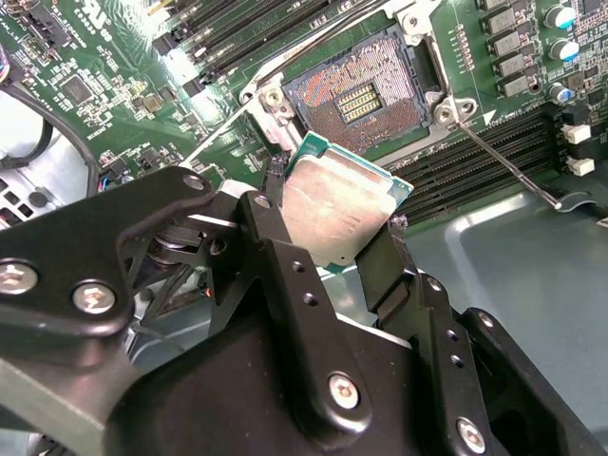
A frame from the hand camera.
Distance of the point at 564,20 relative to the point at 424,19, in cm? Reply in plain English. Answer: Approximately 5.8 centimetres.
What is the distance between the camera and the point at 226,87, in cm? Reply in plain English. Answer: Roughly 18.5 centimetres from the viewpoint.
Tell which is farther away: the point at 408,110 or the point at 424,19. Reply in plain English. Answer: The point at 408,110 is further away.
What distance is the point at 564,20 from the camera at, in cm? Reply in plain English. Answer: The point at 564,20 sits about 15.7 centimetres away.
